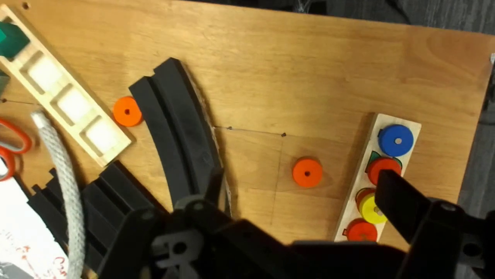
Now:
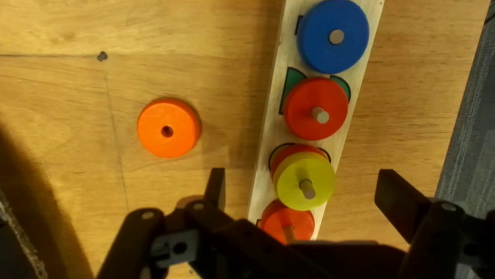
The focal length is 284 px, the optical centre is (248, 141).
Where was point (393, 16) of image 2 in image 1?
[425, 132]
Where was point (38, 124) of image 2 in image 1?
[244, 161]
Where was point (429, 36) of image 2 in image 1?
[444, 144]
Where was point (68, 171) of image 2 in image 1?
[249, 187]
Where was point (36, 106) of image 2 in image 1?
[246, 153]
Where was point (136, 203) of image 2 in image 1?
[278, 210]
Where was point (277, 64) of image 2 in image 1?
[367, 148]
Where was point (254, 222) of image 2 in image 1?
[342, 230]
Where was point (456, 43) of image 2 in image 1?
[459, 148]
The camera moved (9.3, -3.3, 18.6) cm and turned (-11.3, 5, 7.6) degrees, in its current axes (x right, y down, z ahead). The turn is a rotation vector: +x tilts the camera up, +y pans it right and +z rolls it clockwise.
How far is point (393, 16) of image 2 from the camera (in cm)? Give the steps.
Same point in image 1: (425, 132)
Lens distortion: small
With the camera's turn undone = (425, 132) rotated by (11.3, -5, -7.6) degrees = (391, 55)
Shift in y = 55 − 16 = 39 px
Pixels from centre = 55 − 141 = -86 px
Depth = (focal length × move down − pixels from centre × move ahead) / shift = (284 × (-3.3) − (-86) × 18.6) / 39 = (-937.2 − (-1599.6)) / 39 = 662.4 / 39 = 17.0 cm
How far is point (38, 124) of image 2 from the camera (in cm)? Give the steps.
Same point in image 1: (244, 161)
Lens distortion: small
With the camera's turn undone = (244, 161) rotated by (11.3, -5, -7.6) degrees = (218, 107)
Shift in x = 218 − 38 = 180 px
Pixels from centre = 218 − 248 = -30 px
Depth = (focal length × move right − pixels from centre × move ahead) / shift = (284 × 9.3 − (-30) × 18.6) / 180 = (2641.2 − (-558)) / 180 = 3199.2 / 180 = 17.8 cm
